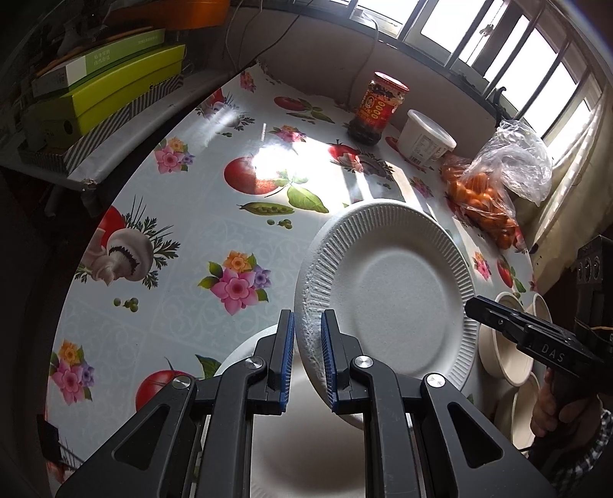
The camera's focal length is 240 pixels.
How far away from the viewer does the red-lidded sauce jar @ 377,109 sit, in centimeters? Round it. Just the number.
33
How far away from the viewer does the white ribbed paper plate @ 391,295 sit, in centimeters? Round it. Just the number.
16
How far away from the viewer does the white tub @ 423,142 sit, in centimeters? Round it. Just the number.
37
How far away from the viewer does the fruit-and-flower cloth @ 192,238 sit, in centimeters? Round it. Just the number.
20
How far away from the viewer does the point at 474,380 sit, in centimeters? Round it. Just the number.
21
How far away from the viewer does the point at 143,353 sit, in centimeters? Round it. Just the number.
14
